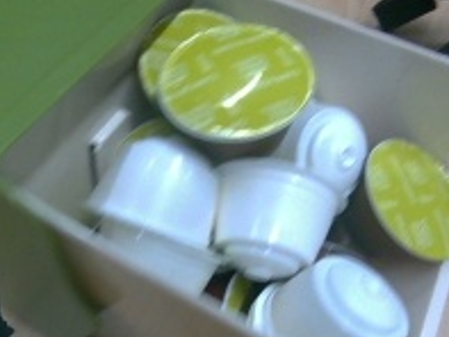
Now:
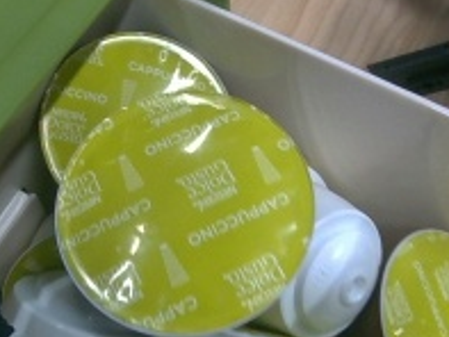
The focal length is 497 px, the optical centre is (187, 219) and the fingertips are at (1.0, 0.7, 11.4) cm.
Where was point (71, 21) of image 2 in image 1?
out of view
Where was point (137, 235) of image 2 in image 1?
[209, 91]
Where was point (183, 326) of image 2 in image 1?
[236, 133]
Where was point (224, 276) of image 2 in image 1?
[260, 110]
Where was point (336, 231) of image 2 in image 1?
[333, 118]
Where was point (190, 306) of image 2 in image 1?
[241, 124]
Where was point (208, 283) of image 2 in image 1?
[251, 113]
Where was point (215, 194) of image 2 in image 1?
[254, 70]
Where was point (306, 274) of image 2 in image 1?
[314, 140]
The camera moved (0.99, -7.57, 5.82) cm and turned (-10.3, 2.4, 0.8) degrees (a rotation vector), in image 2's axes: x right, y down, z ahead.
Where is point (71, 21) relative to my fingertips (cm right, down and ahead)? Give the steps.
Same point in image 1: out of view, so can't triangulate
Depth by eye ≈ 10.5 cm
Right of the camera = (x - centre x) · depth / focal length = (71 - 187) · 10.5 / 497 = -2.5 cm
Down from the camera = (y - centre y) · depth / focal length = (21 - 219) · 10.5 / 497 = -4.2 cm
Offset = (right, down, depth) - fingertips = (-2.5, -4.2, 10.5) - (1.0, 0.7, 11.4) = (-3.5, -4.9, -0.9) cm
Between the fingers? no
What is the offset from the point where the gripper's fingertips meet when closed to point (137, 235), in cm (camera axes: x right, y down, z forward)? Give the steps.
Same point in image 1: (209, 91)
Lens distortion: small
Corrected for the turn = (209, 91) rotated by (10.3, -2.4, -0.8) degrees = (186, -10)
Parallax in y = -10 - 235 = -245 px
Pixels from centre = -10 - 219 = -229 px
Depth = (focal length · move down - pixels from centre · move ahead) / parallax = (497 · (-7.57) - (-229) · 5.82) / (-245) = (-3762.29 - (-1332.78)) / (-245) = -2429.51 / (-245) = 9.9 cm
Right of the camera = (x - centre x) · depth / focal length = (137 - 187) · 9.9 / 497 = -1.0 cm
Down from the camera = (y - centre y) · depth / focal length = (235 - 219) · 9.9 / 497 = 0.3 cm
Offset = (right, down, depth) - fingertips = (-1.0, 0.3, 9.9) - (1.0, 0.7, 11.4) = (-2.0, -0.4, -1.5) cm
Between the fingers? yes
